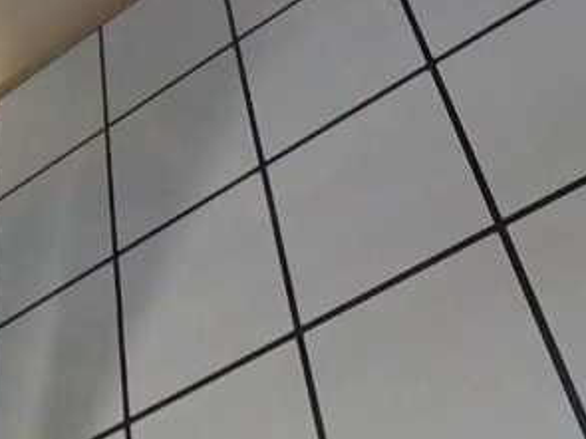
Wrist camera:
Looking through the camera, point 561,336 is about 11 in away.
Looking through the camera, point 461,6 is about 15 in away.
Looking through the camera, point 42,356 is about 17 in away.
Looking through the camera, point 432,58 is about 15 in away.
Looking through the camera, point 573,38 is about 13 in away.
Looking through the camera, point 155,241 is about 17 in away.
